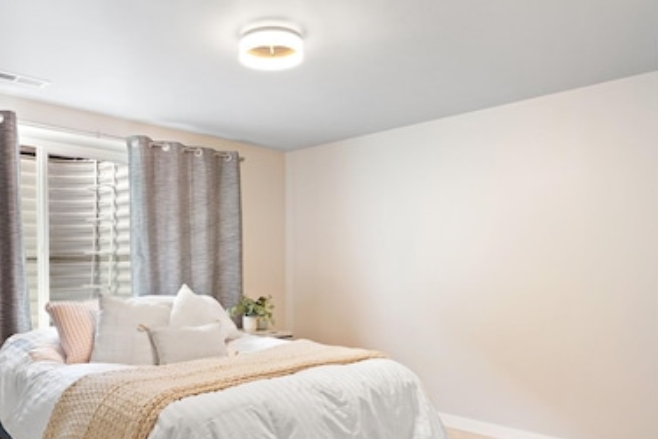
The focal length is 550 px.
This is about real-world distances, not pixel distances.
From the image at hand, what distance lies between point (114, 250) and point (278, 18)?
233 cm

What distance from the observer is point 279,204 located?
538 cm

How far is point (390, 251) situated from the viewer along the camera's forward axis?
467cm

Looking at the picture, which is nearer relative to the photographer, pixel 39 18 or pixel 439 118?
pixel 39 18

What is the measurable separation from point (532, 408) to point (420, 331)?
3.14 ft

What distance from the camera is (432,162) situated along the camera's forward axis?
4.47 metres

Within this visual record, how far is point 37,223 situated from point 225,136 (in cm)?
175

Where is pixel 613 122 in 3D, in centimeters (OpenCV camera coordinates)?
(173, -59, 372)

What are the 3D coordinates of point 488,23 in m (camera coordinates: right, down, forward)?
(0.73, -0.90, 2.77)

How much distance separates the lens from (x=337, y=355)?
9.40ft

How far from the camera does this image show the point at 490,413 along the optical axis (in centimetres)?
409

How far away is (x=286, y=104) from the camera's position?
3.89m

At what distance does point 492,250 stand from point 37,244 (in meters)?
3.22

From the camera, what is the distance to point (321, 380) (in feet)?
8.10

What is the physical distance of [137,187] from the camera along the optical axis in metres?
4.04

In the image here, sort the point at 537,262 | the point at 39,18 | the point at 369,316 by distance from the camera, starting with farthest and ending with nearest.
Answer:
the point at 369,316, the point at 537,262, the point at 39,18

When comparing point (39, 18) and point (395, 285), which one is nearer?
point (39, 18)

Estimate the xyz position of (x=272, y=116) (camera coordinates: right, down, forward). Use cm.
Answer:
(-44, -76, 419)

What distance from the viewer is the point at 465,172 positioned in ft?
14.1

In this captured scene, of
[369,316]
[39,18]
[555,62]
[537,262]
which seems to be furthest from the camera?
[369,316]

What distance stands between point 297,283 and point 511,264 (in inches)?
80.7

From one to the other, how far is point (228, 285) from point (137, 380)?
236 cm

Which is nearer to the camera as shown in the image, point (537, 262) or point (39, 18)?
point (39, 18)
